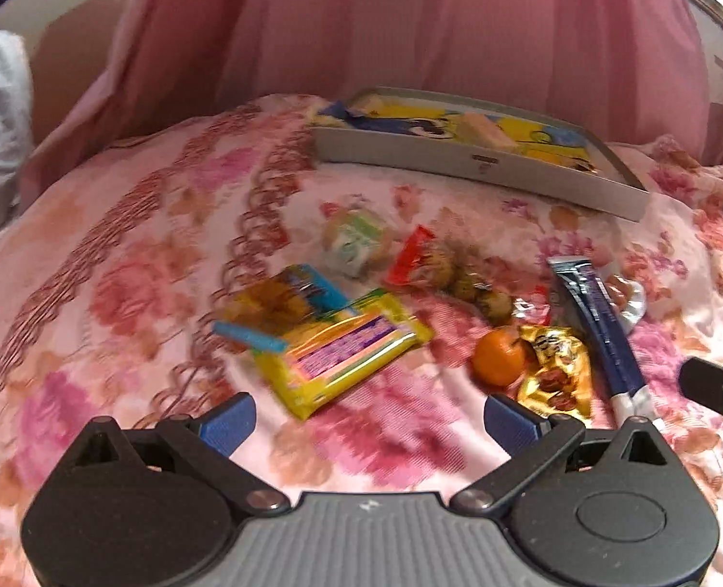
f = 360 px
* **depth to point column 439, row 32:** 49.7cm
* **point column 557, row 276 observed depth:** 27.7cm
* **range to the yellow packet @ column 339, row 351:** 21.6cm
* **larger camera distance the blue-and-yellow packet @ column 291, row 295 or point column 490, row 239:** Point column 490, row 239
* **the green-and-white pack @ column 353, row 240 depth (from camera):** 26.2cm
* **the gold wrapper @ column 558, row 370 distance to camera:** 22.1cm
